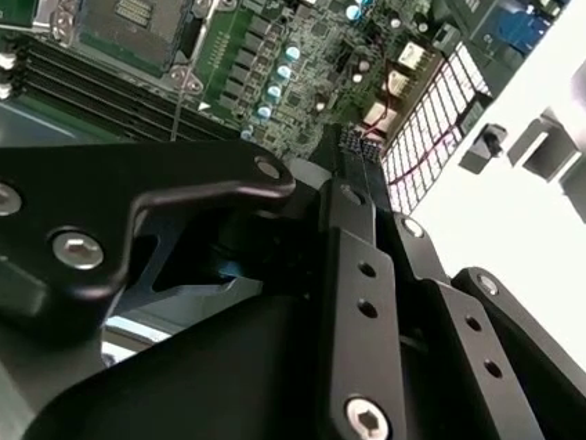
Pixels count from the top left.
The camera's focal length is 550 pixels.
estimated depth of the surface at x=539, y=220 (m) = 0.409
estimated depth of the surface at x=476, y=336 (m) = 0.096
estimated depth of the surface at x=422, y=7 (m) = 0.312
estimated depth of the surface at x=289, y=134 (m) = 0.363
